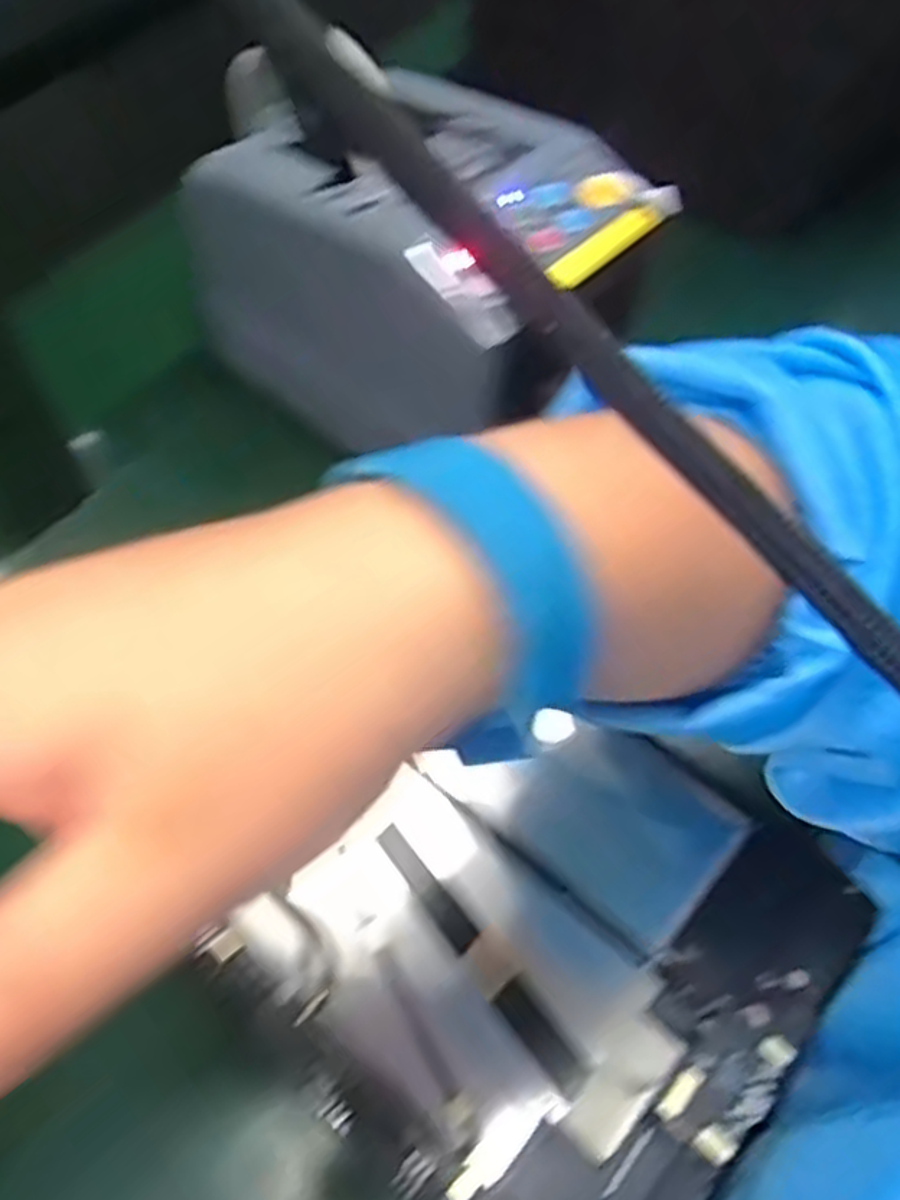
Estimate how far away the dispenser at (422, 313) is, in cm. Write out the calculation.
Opposite edges: (182, 207), (678, 207)
True size ≈ 22.0 cm
Apparent size = 678 − 182 = 496 px
Focal length ≈ 950 px
Distance = focal length × true size / apparent size = 950 × 22.0 / 496 = 42.1 cm
